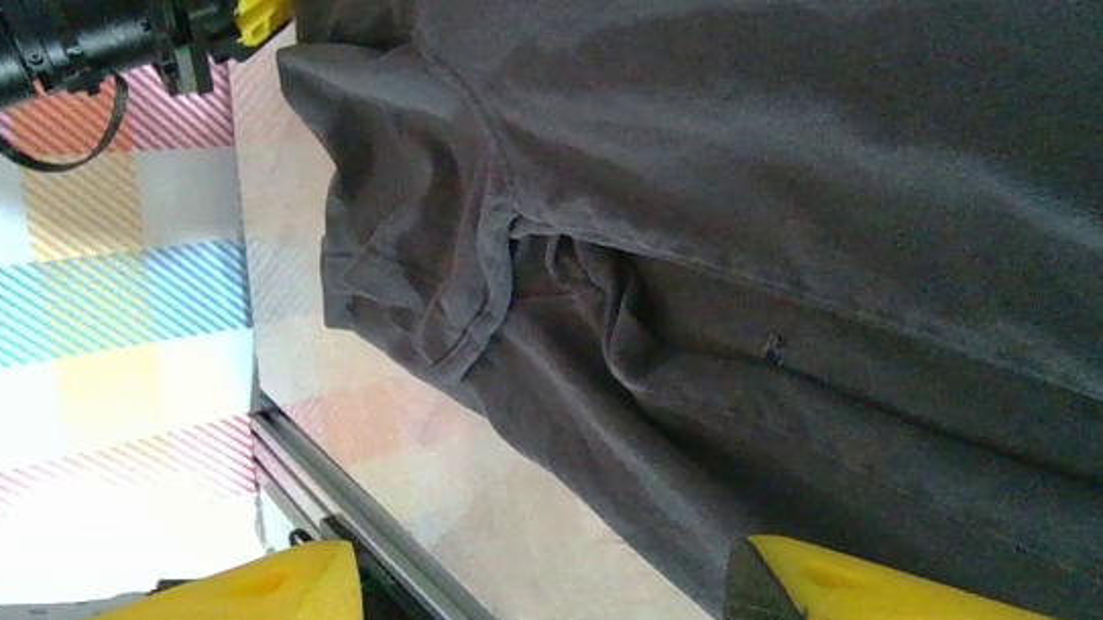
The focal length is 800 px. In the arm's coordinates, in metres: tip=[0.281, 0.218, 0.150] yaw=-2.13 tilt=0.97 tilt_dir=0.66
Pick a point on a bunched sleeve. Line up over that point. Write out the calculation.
Bunched sleeve: pixel (420, 279)
Going straight down, the gripper lands at: (1047, 376)
Error right in the image ≈ -0.262 m
Error up in the image ≈ -0.013 m, ignoring height (the point only appears above the landing spot because of the viewpoint)
Image right, in the arm's axes = (cos(yaw), sin(yaw)) = (cos(-2.13), sin(-2.13)) = (-0.531, -0.848)
Image up, in the arm's axes = (-sin(yaw), cos(yaw)) = (0.848, -0.531)
Move = error right × image right + error up × image up = -0.262 × (-0.531, -0.848) + (-0.013) × (0.848, -0.531) = (0.128, 0.229) m
Goal = tip + move = (0.281, 0.218) + (0.128, 0.229) = (0.409, 0.447) m
Distance to move = √(0.128² + 0.229²) = 0.262 m
Lined up before the move (within 0.02 m)? 0.262 ≥ 0.02, so no
